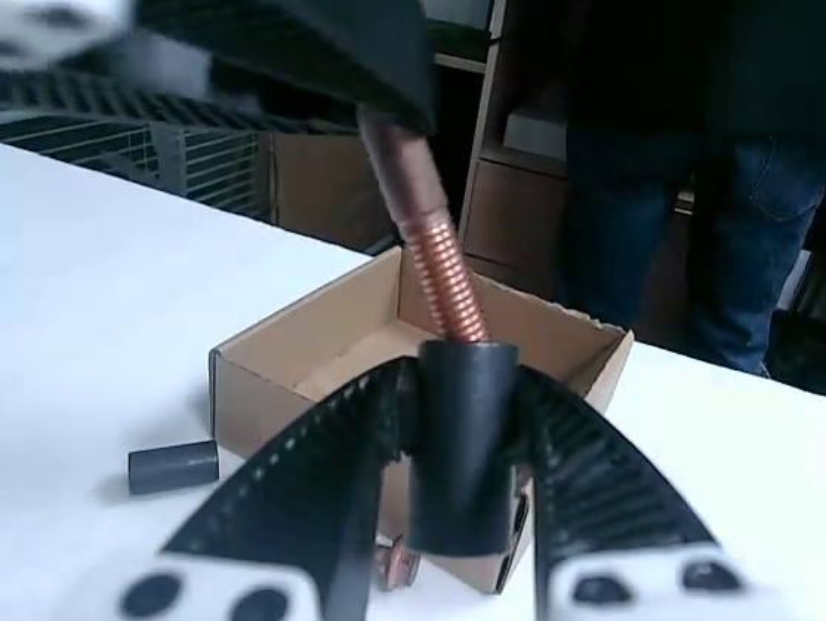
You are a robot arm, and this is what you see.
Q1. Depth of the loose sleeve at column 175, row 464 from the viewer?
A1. 11.0 inches

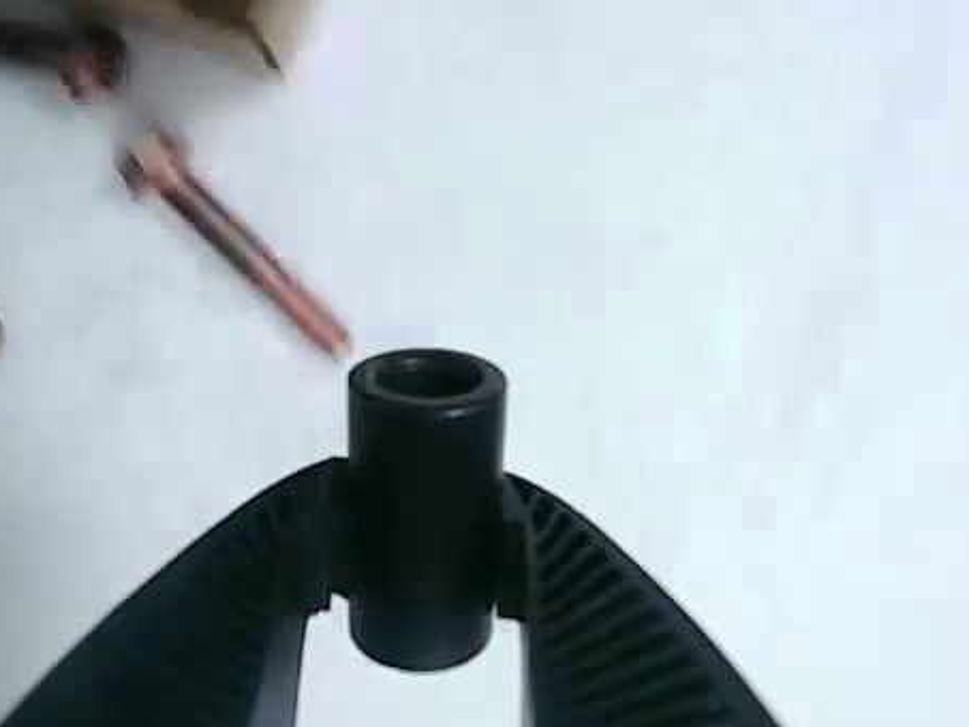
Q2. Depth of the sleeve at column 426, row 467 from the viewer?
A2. 4.8 inches

